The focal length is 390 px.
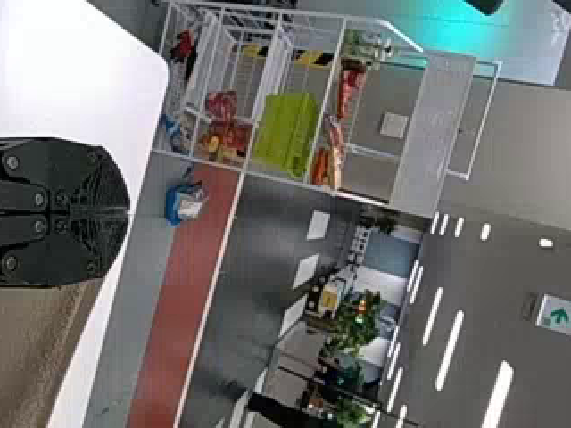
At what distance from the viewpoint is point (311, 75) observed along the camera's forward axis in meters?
2.284

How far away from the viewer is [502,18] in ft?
7.022

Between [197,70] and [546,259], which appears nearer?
[197,70]

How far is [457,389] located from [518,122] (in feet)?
14.335

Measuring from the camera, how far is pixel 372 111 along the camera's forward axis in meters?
2.242

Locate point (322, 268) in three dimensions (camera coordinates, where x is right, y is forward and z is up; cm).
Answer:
(85.6, 939.2, -130.9)

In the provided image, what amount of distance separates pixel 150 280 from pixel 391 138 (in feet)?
5.603

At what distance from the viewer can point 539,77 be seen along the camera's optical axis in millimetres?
2105

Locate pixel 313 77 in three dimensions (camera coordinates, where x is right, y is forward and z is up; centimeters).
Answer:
(15.8, 227.9, 80.2)

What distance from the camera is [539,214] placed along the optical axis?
78.72 inches

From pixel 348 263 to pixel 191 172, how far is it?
37.405ft

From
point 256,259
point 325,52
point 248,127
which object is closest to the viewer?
point 248,127

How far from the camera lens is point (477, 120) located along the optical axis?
204.7 centimetres

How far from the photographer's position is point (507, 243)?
489.4cm

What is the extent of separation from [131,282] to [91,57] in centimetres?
188.2

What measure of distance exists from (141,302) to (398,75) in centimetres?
206.2

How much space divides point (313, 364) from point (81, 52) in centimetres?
1034.2

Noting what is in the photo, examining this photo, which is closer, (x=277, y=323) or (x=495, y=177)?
(x=495, y=177)

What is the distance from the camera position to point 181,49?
1800mm

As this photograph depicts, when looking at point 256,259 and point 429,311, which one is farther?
point 429,311

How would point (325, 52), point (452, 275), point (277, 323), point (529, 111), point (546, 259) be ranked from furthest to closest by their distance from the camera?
1. point (452, 275)
2. point (277, 323)
3. point (546, 259)
4. point (325, 52)
5. point (529, 111)

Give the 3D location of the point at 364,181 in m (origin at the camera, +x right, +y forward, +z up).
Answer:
(0.450, 2.257, 0.190)

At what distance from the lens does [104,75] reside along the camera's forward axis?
59.8 cm
